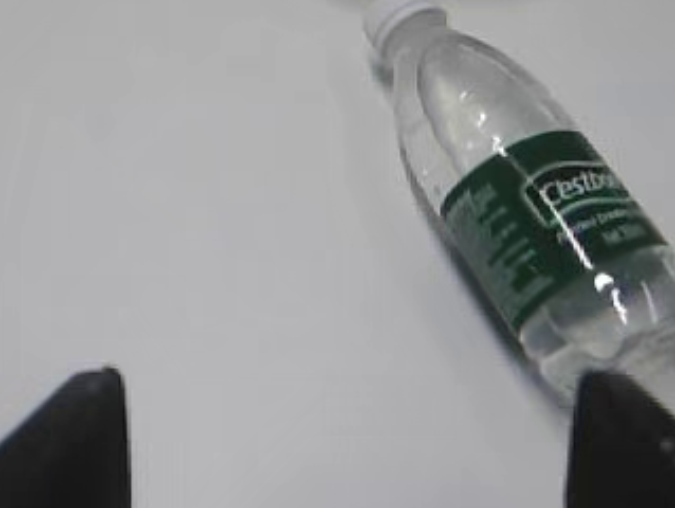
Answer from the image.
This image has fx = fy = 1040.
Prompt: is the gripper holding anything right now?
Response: no, nothing between its fingers

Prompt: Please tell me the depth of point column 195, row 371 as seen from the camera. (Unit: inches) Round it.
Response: From where the picture was taken, point column 195, row 371 is about 15 inches away.

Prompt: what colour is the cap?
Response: the cap is white.

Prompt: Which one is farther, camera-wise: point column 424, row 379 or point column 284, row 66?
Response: Of point column 424, row 379 and point column 284, row 66, the camera is farther from point column 284, row 66.

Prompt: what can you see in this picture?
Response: there's a clear plastic bottle with a green label on a pale surface, plus the two dark gripper fingers.

